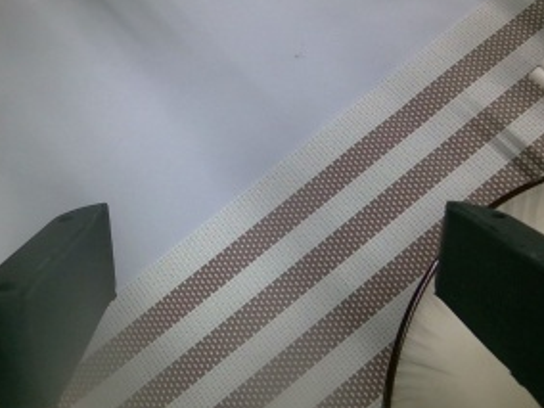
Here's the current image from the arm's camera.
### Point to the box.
Box not found

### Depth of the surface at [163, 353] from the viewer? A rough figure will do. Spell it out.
One hundred sixty-four millimetres

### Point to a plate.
[454, 374]

